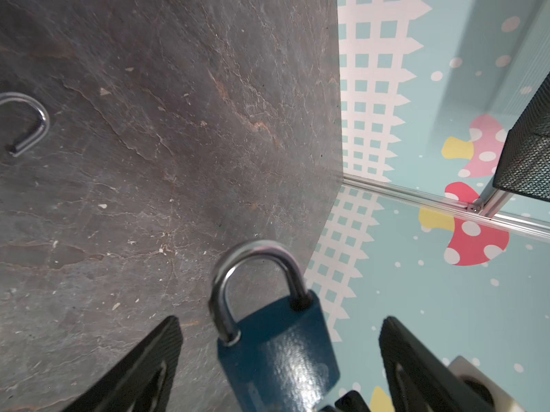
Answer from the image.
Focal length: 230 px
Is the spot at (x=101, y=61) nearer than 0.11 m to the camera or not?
No

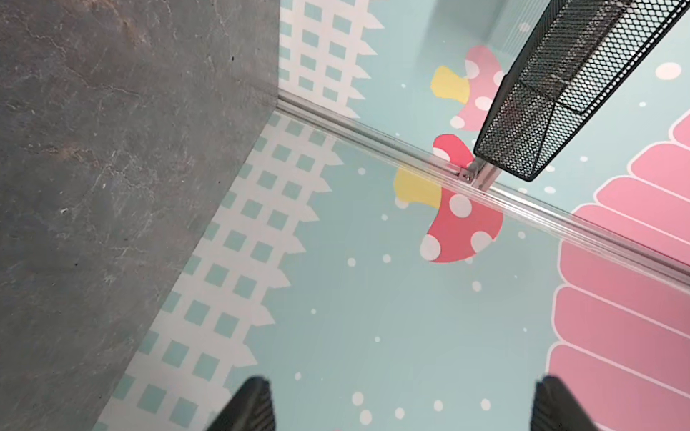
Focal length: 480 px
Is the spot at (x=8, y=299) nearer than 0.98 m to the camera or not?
Yes

